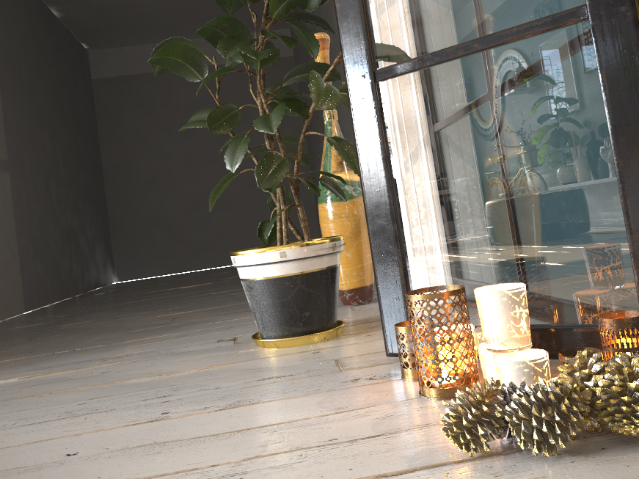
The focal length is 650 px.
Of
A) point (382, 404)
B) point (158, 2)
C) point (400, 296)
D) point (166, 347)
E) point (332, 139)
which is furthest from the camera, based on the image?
point (158, 2)

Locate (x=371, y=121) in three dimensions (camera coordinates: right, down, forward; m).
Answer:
(0.12, -0.27, 1.49)

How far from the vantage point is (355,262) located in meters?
2.57

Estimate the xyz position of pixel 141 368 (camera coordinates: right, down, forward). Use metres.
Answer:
(-0.51, 0.37, 1.91)

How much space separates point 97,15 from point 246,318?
5.57 metres

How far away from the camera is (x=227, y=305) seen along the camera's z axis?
336 centimetres

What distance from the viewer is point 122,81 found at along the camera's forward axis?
27.0 feet

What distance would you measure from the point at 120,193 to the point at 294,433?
25.0ft

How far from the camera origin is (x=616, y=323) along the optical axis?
1119mm

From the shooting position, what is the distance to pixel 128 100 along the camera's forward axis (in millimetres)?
8249

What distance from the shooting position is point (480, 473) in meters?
0.84

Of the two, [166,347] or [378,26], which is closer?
[378,26]

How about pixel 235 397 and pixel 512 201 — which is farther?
pixel 235 397

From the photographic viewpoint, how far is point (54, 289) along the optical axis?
5777mm

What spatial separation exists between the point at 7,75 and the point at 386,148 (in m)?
4.70

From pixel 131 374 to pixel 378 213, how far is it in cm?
86

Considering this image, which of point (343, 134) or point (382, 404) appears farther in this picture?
point (343, 134)

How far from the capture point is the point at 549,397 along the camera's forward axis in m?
0.84

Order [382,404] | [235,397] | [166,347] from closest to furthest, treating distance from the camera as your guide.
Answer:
[382,404], [235,397], [166,347]

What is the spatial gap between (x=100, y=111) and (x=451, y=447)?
8.10 m

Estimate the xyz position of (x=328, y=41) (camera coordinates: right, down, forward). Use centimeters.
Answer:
(4, -82, 262)

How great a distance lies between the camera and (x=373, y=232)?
1.52m

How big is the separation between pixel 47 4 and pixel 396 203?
6283mm
